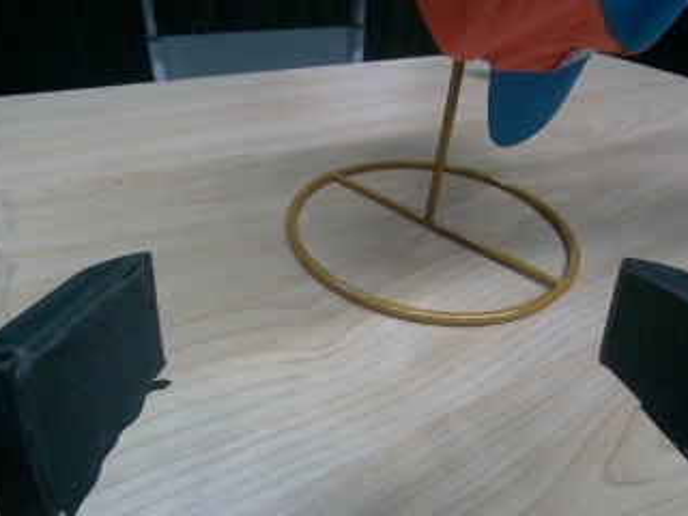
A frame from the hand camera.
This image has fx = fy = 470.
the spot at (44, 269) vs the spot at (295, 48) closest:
spot at (44, 269)
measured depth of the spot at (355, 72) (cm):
52
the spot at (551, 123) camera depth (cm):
42
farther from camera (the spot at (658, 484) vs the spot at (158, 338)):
spot at (658, 484)
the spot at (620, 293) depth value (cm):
9
